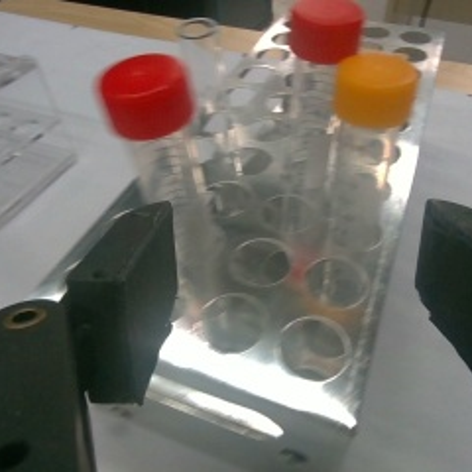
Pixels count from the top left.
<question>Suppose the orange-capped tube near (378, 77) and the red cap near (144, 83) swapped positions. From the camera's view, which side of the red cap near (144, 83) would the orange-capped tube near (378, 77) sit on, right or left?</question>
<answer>left</answer>
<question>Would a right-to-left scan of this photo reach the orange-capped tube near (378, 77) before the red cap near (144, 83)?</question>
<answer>yes</answer>
